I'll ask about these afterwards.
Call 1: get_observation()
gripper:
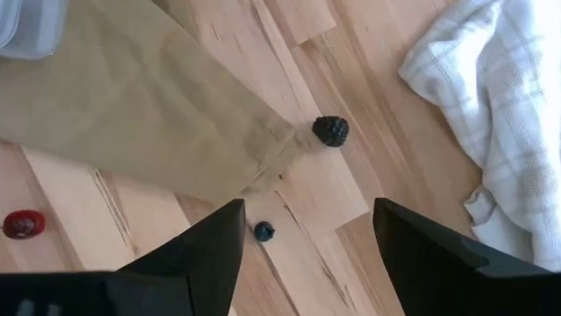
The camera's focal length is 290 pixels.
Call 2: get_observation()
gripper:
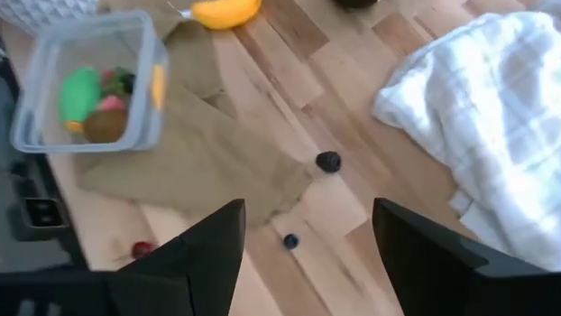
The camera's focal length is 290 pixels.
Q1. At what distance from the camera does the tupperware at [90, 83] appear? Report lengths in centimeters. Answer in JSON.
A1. {"result_cm": 37.8}

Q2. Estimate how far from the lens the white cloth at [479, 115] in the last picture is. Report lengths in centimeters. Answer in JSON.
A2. {"result_cm": 25.6}

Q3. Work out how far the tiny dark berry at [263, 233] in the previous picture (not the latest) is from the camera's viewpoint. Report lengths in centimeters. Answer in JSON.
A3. {"result_cm": 22.3}

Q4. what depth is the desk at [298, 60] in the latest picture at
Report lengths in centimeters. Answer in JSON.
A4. {"result_cm": 35.8}

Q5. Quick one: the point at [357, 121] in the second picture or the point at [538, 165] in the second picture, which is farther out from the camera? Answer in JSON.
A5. {"result": "point at [357, 121] in the second picture"}

